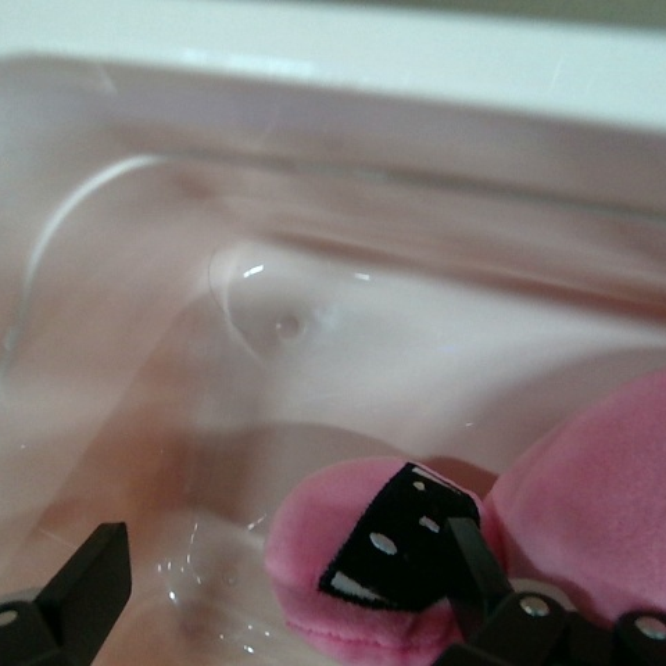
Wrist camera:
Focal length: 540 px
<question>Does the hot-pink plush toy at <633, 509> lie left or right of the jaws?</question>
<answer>Right</answer>
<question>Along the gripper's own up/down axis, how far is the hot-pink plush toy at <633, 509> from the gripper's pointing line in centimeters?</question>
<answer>2.6 centimetres up</answer>
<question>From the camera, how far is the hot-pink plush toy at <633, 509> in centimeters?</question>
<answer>Approx. 11.9 centimetres</answer>
